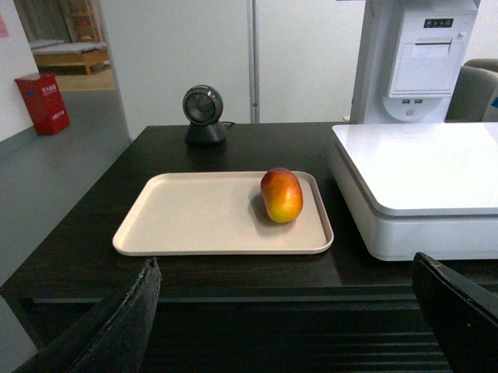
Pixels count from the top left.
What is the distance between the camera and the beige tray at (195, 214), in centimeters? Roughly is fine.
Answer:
~49 centimeters
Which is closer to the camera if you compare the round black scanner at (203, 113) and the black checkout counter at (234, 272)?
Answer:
the black checkout counter
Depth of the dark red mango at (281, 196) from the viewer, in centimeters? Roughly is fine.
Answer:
~44 centimeters
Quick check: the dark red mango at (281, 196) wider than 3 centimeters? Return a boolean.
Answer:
true
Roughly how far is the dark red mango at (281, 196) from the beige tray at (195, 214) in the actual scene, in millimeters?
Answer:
~143 millimeters
